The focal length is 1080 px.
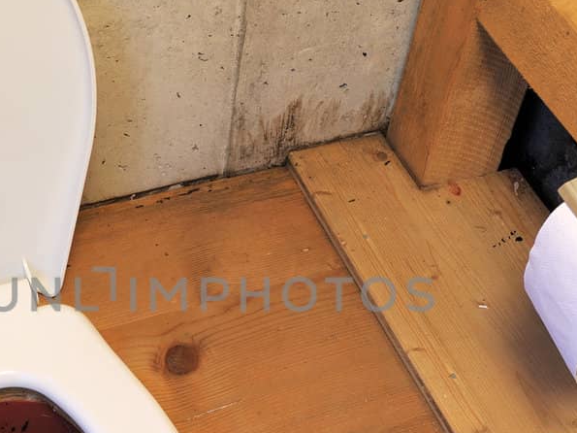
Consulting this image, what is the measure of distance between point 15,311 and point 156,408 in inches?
8.1

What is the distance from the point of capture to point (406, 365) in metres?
1.24

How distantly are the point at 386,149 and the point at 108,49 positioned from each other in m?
0.44

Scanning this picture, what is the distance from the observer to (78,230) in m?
1.34

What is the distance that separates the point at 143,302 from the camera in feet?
4.19

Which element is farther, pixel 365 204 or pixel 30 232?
pixel 365 204

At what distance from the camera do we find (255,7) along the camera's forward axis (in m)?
1.26

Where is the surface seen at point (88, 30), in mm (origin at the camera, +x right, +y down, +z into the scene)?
(-218, -201, 1180)

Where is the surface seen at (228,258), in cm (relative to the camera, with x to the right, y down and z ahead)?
(-7, 5, 133)

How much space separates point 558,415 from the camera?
119 cm

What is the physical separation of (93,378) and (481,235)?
529 millimetres

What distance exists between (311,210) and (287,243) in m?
0.06

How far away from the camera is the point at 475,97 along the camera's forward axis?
1337 mm

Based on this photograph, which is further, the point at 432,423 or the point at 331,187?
the point at 331,187

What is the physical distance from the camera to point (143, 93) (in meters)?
1.28

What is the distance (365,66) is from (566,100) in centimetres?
34

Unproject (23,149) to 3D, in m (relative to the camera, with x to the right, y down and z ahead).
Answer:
(-0.28, -0.07, 1.12)

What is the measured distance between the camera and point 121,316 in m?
1.26

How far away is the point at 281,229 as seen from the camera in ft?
4.52

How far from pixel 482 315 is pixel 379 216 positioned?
19 centimetres

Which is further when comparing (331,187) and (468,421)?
(331,187)
